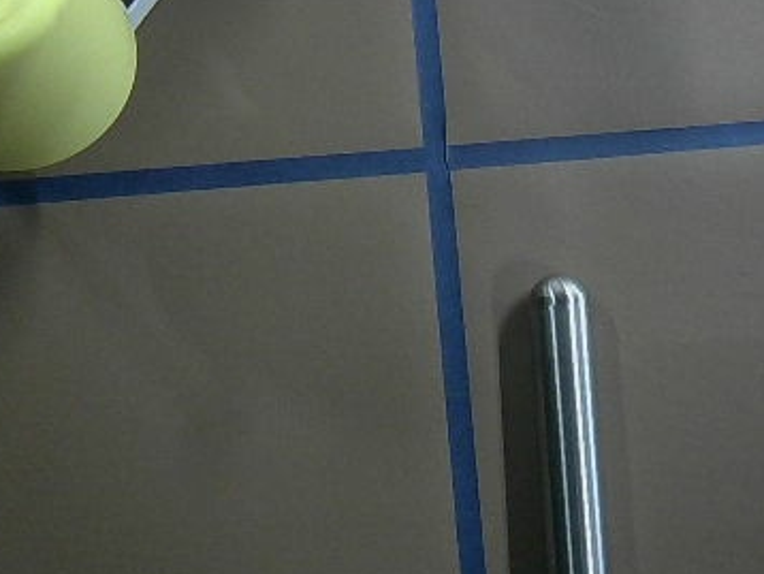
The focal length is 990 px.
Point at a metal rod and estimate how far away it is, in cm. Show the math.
Pixel: (560, 299)
Endpoints: (552, 510), (603, 506)
Apparent span = sqrt((603 - 552)^2 + (510 - 506)^2) = 51 px
Actual span: about 1.9 cm
Depth = focal length * actual span / apparent span = 990 * 1.9 / 51 = 36.9 cm
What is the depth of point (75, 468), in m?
0.372
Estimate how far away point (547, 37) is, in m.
0.396
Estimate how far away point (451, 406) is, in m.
0.384
